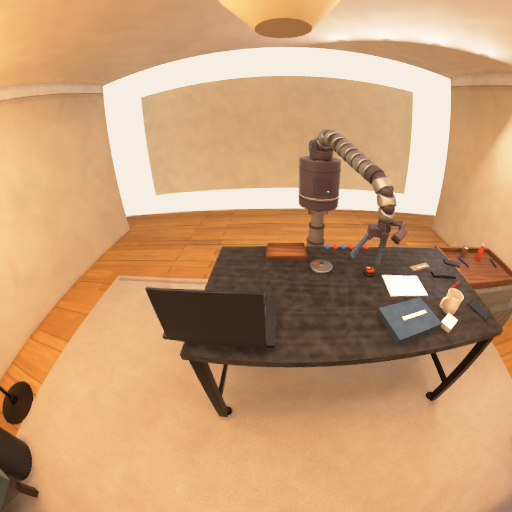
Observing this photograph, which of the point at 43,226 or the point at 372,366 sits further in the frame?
the point at 43,226

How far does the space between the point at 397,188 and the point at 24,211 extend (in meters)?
6.93

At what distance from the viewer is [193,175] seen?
16.980 feet

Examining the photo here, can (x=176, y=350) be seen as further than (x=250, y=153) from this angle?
No

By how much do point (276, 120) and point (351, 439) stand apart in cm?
523.1

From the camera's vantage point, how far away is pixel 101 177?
9.211ft

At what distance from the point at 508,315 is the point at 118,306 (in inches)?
153.50

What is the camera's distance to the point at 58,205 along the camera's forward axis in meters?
2.05

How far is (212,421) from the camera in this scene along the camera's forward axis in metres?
1.12

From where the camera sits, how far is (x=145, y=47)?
5.104ft

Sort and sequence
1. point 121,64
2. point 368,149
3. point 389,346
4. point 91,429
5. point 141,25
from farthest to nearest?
1. point 368,149
2. point 121,64
3. point 141,25
4. point 91,429
5. point 389,346

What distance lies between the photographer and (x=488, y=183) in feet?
5.60

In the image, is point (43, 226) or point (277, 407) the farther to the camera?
point (43, 226)

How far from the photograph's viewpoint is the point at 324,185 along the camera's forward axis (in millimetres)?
1400

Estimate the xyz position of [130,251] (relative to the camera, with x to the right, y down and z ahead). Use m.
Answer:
(-1.808, -0.065, 2.989)

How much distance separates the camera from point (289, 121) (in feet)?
14.25

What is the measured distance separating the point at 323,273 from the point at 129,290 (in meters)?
2.05

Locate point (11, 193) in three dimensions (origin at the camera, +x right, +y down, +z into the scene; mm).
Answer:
(-2488, -636, 1326)

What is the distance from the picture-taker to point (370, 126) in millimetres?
4153

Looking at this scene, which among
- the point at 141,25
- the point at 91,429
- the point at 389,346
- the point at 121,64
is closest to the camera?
the point at 389,346

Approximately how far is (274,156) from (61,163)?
413.5cm

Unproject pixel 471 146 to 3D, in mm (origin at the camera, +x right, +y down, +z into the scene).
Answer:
(2896, -1471, 1872)

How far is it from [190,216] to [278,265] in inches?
122.69
